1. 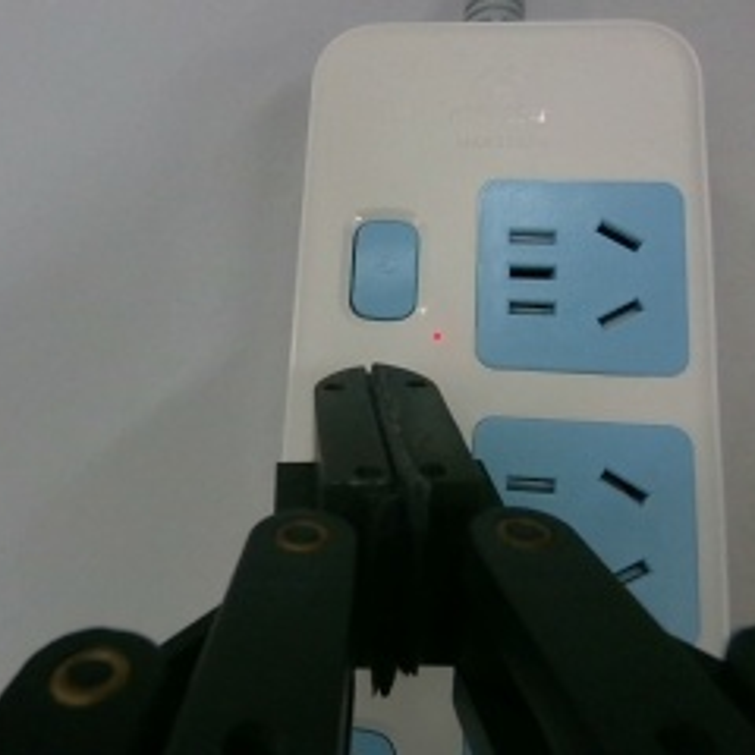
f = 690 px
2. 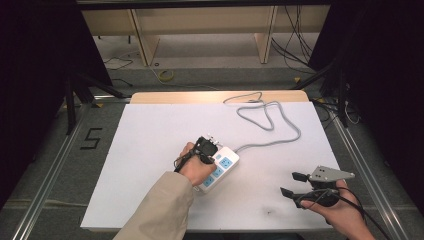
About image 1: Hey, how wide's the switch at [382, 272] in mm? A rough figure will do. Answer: 11
